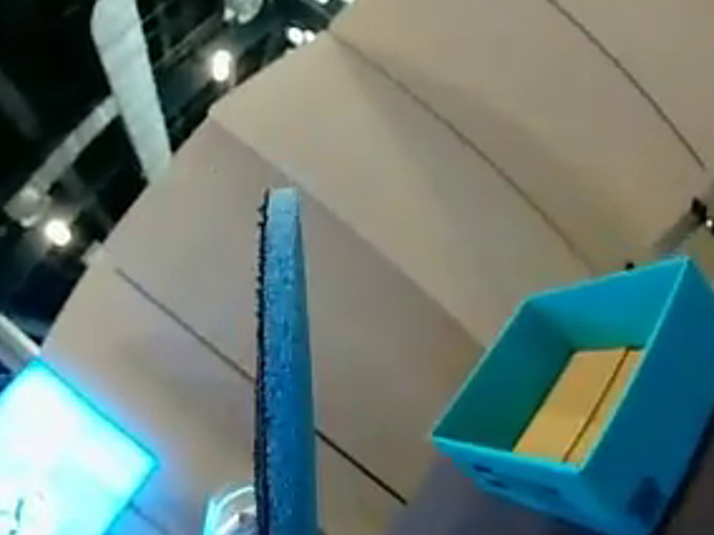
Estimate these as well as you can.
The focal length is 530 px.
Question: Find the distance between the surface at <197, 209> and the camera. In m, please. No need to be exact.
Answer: 1.9 meters

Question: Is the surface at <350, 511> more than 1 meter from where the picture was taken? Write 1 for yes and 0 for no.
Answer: 1

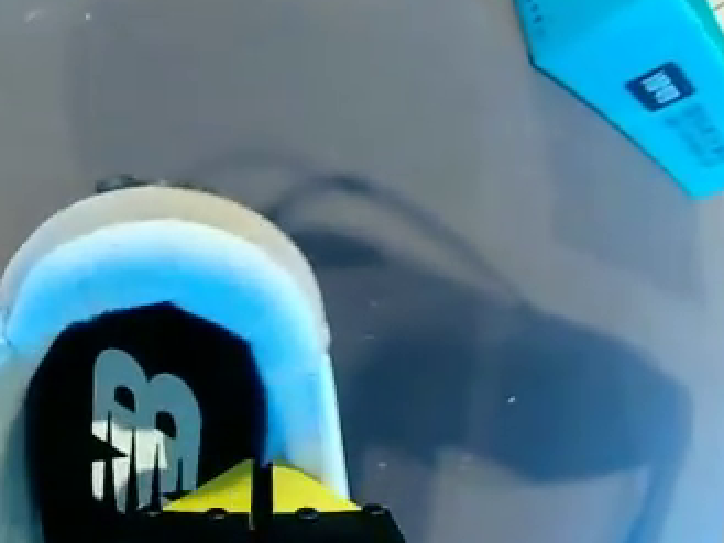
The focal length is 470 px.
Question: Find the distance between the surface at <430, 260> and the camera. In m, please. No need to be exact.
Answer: 0.2 meters

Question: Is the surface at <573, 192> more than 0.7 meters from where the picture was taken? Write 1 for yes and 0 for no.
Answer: 0

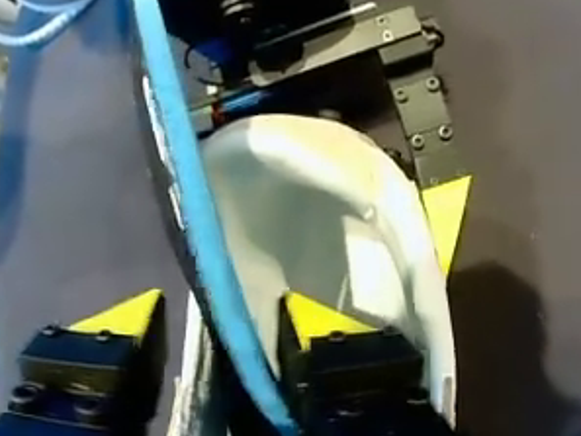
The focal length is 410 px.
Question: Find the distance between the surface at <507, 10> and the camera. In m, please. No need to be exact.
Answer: 0.2 meters

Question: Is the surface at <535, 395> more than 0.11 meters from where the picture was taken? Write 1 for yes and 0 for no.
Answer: 1

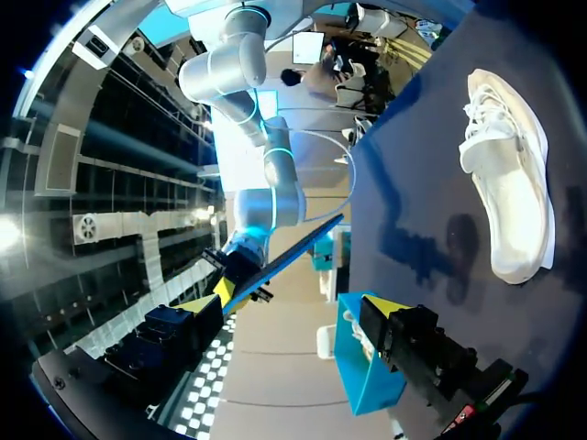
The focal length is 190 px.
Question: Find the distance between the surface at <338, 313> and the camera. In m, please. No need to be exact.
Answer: 0.7 meters

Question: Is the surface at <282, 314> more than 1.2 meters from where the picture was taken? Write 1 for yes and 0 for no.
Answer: 1

